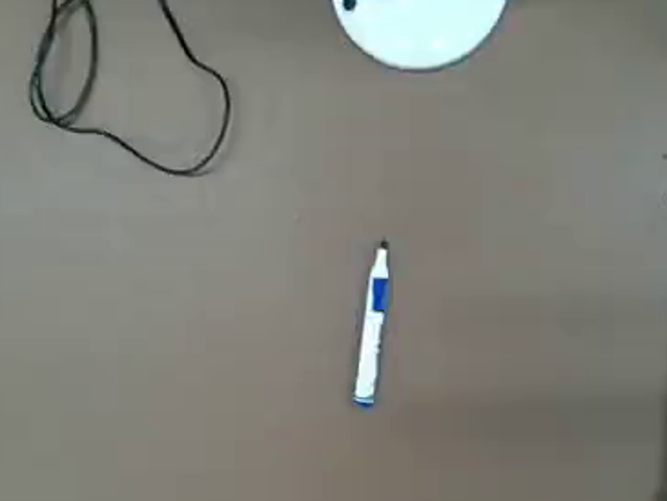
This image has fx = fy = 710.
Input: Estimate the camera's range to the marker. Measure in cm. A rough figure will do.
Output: 58 centimeters.
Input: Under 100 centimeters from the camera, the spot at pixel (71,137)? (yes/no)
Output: Yes.
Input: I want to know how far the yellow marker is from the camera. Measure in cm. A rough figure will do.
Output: I can't tell, because I don't see any yellow marker.
